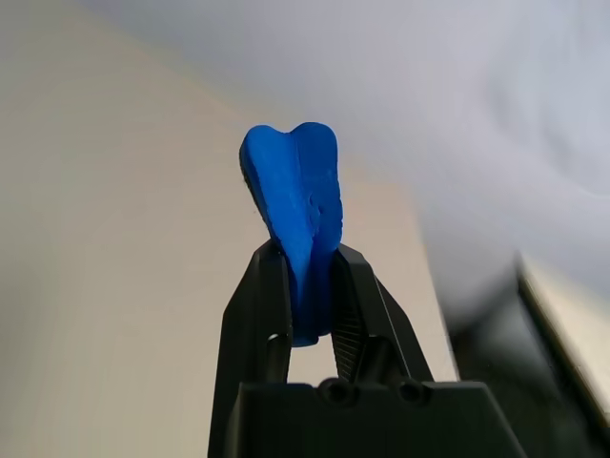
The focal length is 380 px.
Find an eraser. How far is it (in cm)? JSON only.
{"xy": [297, 204], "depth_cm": 12.3}
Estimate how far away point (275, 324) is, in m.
0.09
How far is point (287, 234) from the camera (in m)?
0.12
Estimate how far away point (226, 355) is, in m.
0.08
